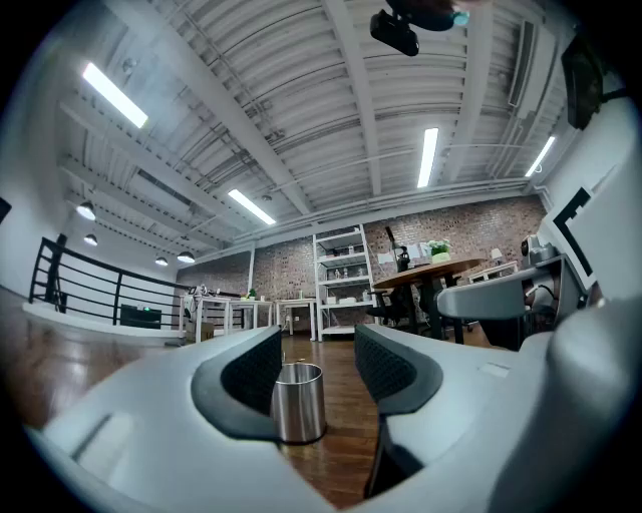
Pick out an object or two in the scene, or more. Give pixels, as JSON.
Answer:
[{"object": "wastebasket", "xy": [298, 403]}]

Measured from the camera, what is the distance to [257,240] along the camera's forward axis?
4406mm

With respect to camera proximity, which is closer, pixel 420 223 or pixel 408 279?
pixel 408 279

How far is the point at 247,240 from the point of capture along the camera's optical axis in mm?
4387

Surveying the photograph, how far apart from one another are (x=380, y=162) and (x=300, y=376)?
10.575 ft

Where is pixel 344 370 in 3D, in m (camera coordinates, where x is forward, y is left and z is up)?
(1.100, -0.207, -1.003)

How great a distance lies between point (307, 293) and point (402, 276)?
2715 mm

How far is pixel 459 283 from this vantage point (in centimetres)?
226.4

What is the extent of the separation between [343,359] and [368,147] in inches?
112.43

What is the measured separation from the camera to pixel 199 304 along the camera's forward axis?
1782 millimetres

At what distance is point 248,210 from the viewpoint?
3.586m

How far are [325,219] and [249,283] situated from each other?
2.633m

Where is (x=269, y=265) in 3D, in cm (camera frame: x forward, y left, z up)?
(396.3, 138.2, -31.1)

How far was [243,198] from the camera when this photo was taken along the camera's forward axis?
92.46 inches

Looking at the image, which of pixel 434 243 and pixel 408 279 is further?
pixel 408 279

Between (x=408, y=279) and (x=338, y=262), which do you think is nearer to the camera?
(x=408, y=279)

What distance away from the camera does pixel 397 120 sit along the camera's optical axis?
1.702 meters

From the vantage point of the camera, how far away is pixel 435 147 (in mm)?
1553
